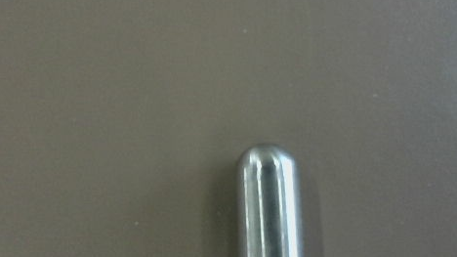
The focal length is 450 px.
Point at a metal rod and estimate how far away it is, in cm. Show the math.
Location: (271, 250)
Endpoints: (241, 243), (300, 240)
Span in the image = √((300 − 241)² + (243 − 240)²) = 59 px
Actual span ≈ 2.4 cm
Distance = focal length × actual span / span in the image = 450 × 2.4 / 59 = 18.3 cm
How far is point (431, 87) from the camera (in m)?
0.201
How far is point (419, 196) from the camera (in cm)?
19.6
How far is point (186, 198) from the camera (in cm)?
17.8
